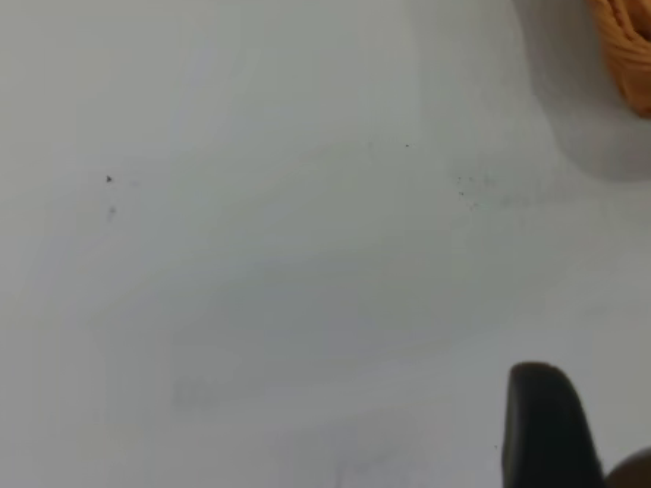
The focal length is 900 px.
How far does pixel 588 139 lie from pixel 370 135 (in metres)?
0.111

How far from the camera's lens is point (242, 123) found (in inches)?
18.82

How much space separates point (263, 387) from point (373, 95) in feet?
0.558

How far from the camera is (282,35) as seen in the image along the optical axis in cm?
50.6

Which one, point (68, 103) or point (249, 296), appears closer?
point (249, 296)

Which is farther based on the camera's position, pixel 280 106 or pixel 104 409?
pixel 280 106

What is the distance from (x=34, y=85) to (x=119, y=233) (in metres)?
0.114

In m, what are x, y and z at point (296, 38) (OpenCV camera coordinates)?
(-0.016, -0.116, 0.504)

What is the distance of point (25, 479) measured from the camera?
0.398 meters

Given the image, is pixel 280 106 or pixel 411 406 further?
pixel 280 106

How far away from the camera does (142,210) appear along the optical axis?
1.505ft

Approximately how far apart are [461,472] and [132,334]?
163 millimetres

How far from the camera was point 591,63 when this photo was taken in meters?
0.472

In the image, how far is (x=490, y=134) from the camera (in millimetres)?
457

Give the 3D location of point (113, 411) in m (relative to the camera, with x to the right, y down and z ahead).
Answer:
(-0.094, 0.074, 0.408)

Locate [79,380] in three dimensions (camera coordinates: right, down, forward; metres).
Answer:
(-0.111, 0.062, 0.417)

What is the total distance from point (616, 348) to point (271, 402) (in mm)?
154

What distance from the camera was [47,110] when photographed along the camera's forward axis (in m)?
0.497

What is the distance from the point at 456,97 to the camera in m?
0.472

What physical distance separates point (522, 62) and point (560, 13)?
1.60 inches

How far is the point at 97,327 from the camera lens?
0.430m
